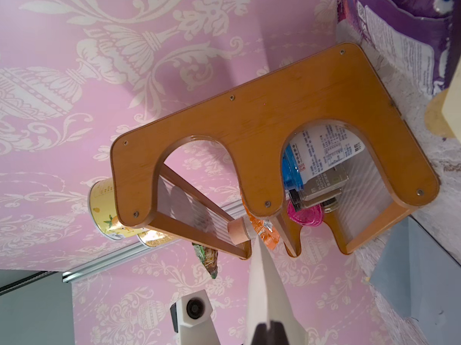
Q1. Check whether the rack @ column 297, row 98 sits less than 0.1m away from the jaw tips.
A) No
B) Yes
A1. A

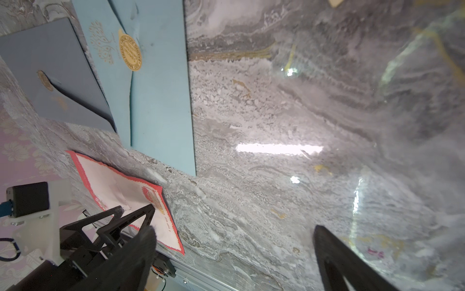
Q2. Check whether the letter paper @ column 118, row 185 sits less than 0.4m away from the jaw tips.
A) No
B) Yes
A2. B

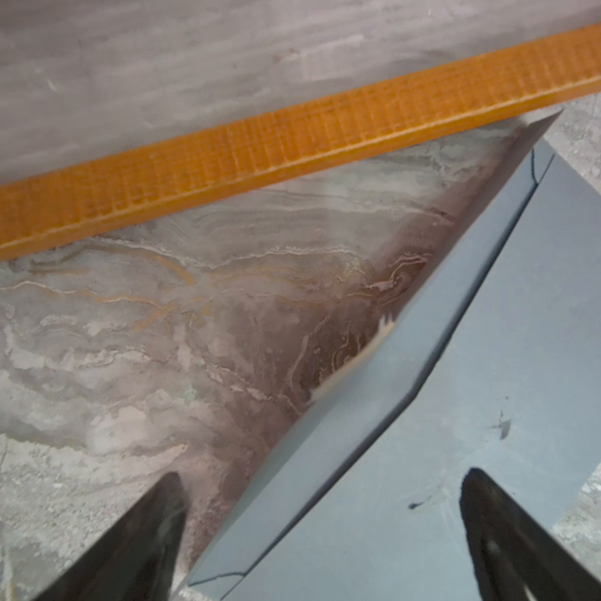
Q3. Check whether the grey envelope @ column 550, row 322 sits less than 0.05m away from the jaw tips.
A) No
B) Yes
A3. A

